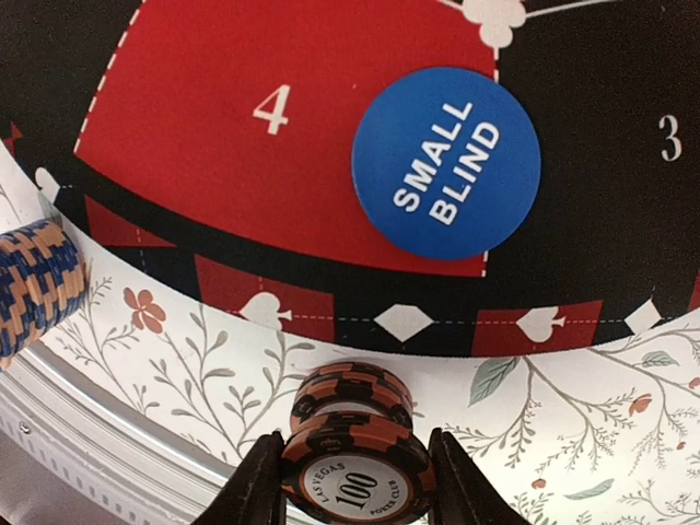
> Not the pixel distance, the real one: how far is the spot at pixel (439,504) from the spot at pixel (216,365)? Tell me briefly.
Straight line: 3.4 inches.
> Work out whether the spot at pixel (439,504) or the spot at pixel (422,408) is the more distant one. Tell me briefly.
The spot at pixel (422,408).
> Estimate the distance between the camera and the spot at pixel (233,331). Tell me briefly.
It's 4.6 inches away.
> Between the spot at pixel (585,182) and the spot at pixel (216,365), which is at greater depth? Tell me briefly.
the spot at pixel (216,365)
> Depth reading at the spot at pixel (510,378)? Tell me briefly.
I'd estimate 4.5 inches.
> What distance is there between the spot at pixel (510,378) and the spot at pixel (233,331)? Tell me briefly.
Roughly 3.7 inches.
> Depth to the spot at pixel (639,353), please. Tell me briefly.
The depth is 4.2 inches.
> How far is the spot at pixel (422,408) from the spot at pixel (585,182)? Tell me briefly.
3.5 inches
